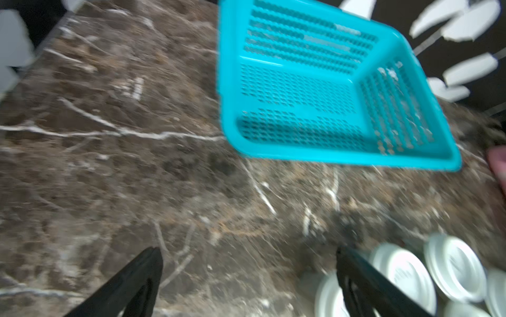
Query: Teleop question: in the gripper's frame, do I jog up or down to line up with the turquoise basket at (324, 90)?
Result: up
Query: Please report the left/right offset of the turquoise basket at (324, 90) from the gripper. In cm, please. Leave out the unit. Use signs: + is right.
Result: 16.2
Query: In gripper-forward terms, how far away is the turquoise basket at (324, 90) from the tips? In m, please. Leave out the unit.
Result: 0.333
